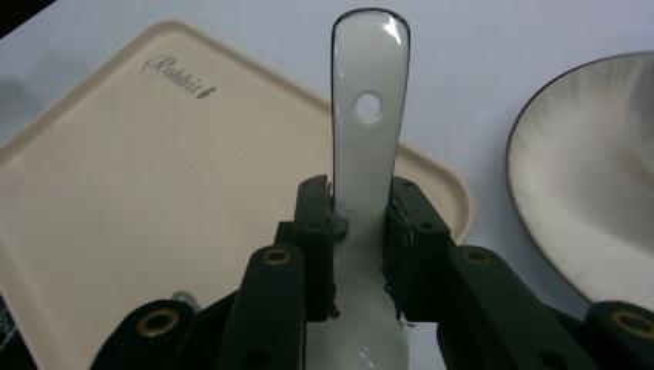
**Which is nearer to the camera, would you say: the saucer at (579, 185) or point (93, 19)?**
Going with the saucer at (579, 185).

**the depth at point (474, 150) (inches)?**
Somewhere near 9in.

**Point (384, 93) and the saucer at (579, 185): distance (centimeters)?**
Approximately 19cm.

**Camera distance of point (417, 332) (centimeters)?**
19cm or so.

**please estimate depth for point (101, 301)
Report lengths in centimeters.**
I'd estimate 24cm.

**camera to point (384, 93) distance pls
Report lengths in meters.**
Maybe 0.08m.

